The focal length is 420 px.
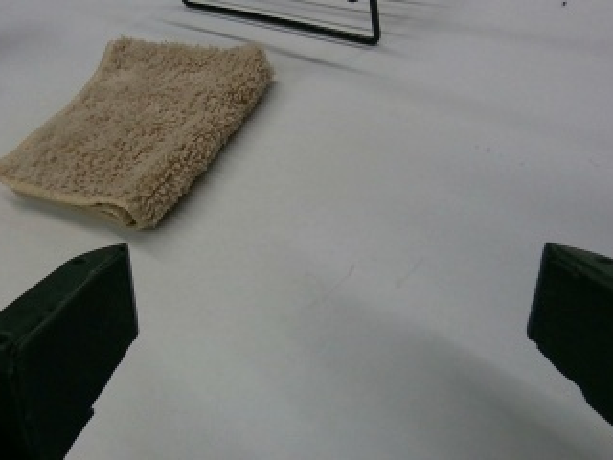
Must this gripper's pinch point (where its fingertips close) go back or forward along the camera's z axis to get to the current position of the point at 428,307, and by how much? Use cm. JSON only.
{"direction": "forward", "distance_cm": 3.1}

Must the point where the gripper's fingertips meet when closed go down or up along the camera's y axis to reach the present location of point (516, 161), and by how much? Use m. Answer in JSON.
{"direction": "up", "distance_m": 0.034}

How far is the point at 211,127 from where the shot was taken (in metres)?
0.203

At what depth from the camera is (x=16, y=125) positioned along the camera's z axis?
0.958 ft

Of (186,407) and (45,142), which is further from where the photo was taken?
(45,142)

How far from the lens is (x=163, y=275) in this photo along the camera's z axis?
0.585 feet

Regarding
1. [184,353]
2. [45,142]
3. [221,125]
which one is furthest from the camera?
[45,142]

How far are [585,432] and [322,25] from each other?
0.855 ft

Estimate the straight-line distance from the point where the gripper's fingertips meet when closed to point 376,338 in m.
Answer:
0.045

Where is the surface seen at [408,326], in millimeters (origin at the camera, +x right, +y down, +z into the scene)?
(34, 33, 141)

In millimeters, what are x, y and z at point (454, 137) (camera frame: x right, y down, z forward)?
(67, -42, 190)

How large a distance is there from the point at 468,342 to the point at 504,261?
34 mm

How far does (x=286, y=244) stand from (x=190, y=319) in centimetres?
4.8

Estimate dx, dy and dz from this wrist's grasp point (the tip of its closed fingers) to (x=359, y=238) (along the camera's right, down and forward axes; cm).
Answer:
(1.6, -0.3, 5.5)

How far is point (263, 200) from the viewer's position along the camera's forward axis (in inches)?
7.58

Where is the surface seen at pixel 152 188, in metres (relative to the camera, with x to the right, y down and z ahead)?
(-0.069, -0.018, 0.183)

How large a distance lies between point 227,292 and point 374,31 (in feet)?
0.573

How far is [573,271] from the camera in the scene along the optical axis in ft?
0.262

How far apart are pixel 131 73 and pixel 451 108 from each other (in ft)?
0.647

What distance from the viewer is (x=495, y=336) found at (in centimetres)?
13.3

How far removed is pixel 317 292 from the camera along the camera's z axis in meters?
0.157

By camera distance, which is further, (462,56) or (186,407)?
(462,56)

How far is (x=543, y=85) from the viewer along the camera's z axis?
0.197 metres

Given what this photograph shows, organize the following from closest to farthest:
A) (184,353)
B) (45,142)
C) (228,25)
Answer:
(184,353) < (45,142) < (228,25)

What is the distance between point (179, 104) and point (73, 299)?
0.183 m

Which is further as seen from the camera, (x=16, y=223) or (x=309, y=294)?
(x=16, y=223)

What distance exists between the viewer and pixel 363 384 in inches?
5.23
